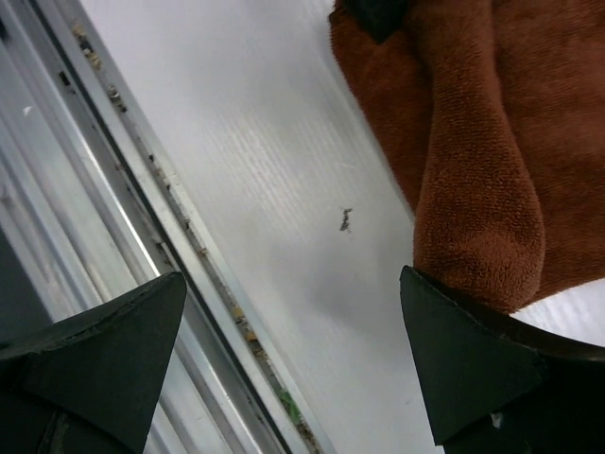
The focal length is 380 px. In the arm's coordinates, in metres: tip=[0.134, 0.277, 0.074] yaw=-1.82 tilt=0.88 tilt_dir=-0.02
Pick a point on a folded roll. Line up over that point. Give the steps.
Folded roll: at (477, 188)
Where the gripper would land: (320, 263)
Gap right in the image ≈ 0.069 m
Gap up in the image ≈ 0.033 m
Image right, in the arm's axes = (cos(yaw), sin(yaw)) = (cos(-1.82), sin(-1.82)) = (-0.247, -0.969)
Image up, in the arm's axes = (-sin(yaw), cos(yaw)) = (0.969, -0.247)
Move = gap right · image right + gap up · image up = 0.069 · (-0.247, -0.969) + 0.033 · (0.969, -0.247) = (0.015, -0.075) m
Goal = tip + move = (0.134, 0.277) + (0.015, -0.075) = (0.149, 0.202) m
Distance to move = √(0.015² + (-0.075)²) = 0.076 m
Lined up already (within 0.02 m)? 0.076 ≥ 0.02, so no
